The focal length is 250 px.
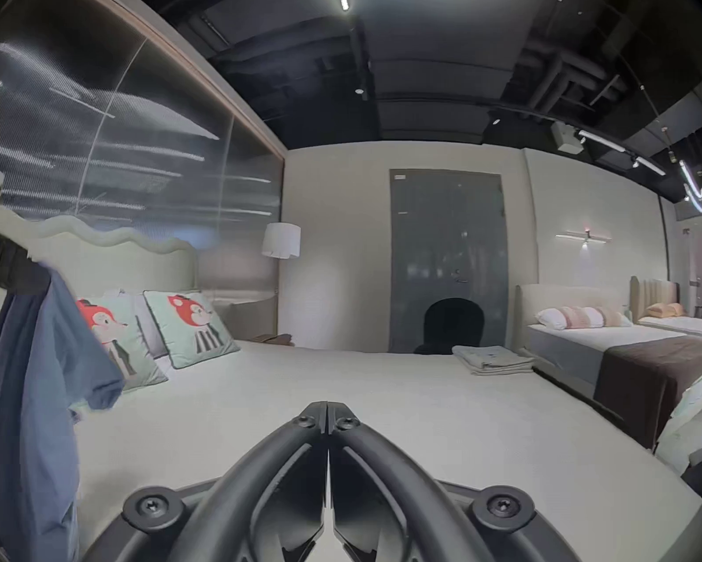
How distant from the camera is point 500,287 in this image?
8.742 feet

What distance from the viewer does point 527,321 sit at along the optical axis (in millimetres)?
2367

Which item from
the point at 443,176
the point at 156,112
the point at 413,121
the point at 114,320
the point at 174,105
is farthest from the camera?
the point at 443,176

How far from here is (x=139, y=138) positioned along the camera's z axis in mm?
992

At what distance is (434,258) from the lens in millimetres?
2802

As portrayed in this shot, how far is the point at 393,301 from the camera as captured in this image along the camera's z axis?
2848 millimetres

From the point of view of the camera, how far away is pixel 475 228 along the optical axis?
2734mm

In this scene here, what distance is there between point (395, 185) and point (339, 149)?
906 millimetres

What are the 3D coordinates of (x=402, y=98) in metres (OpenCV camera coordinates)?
(0.555, -1.891, 2.147)

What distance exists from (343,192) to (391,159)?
0.74m

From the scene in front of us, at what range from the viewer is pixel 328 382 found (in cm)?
84.4

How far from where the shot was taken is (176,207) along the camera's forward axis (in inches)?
55.26

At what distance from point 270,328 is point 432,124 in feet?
10.13

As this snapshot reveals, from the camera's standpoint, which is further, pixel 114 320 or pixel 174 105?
pixel 174 105

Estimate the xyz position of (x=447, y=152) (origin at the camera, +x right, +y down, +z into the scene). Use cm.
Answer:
(124.3, -164.0, 281.0)

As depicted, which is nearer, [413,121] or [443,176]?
[413,121]

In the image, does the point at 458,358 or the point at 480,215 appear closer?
the point at 458,358

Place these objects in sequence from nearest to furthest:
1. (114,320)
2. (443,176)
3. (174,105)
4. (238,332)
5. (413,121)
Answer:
(114,320) < (174,105) < (238,332) < (413,121) < (443,176)

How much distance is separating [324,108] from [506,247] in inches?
121.73

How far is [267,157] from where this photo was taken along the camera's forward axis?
2.70 meters

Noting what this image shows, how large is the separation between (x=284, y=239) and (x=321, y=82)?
2.49 meters

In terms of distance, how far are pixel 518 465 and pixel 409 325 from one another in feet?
8.25

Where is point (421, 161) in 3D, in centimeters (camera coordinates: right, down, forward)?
(89.8, -149.0, 285.8)
